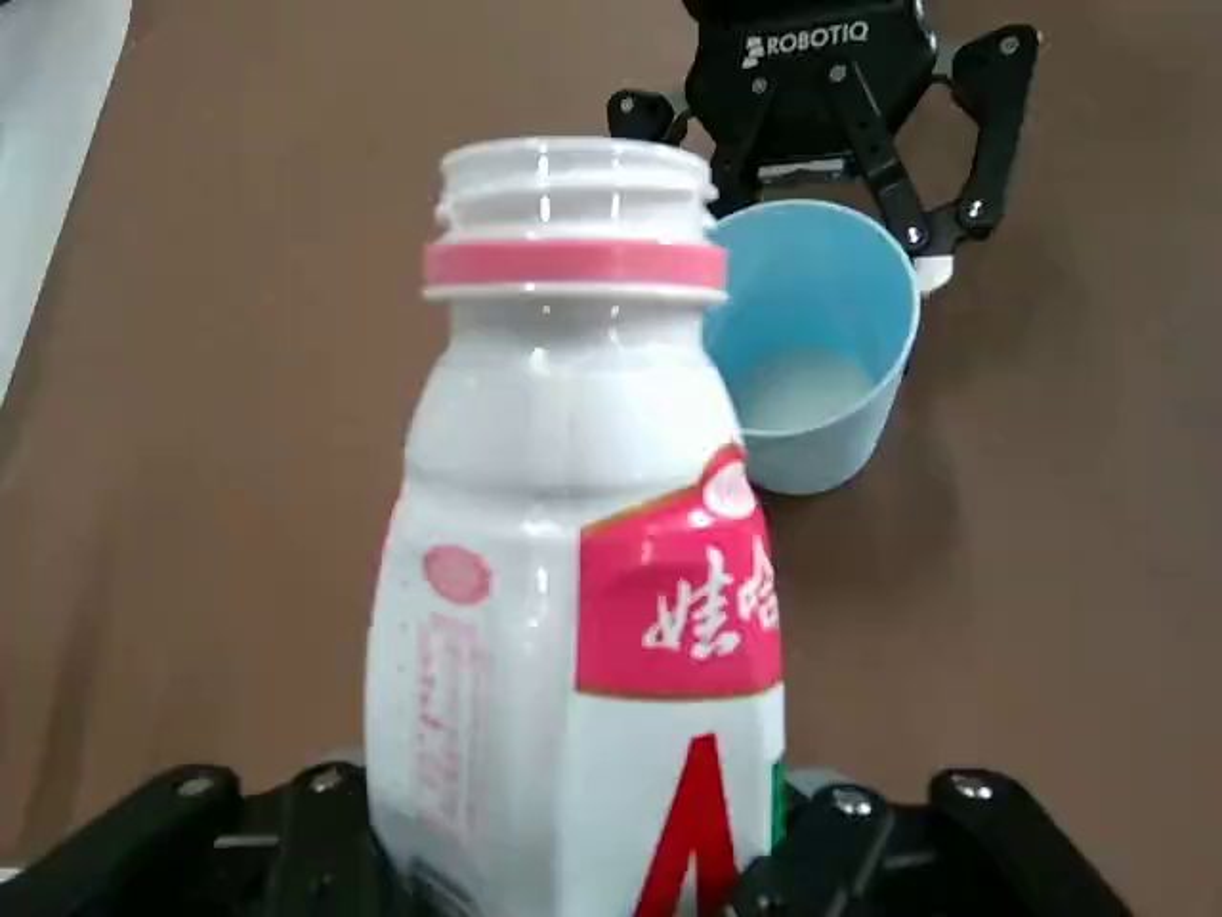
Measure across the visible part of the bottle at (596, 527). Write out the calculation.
True size ≈ 4.9 cm
Endpoints: (390, 527), (766, 527)
Size in pixels = 766 - 390 = 376 px
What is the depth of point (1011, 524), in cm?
24.9
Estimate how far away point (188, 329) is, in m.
0.41
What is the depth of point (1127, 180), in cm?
28.1
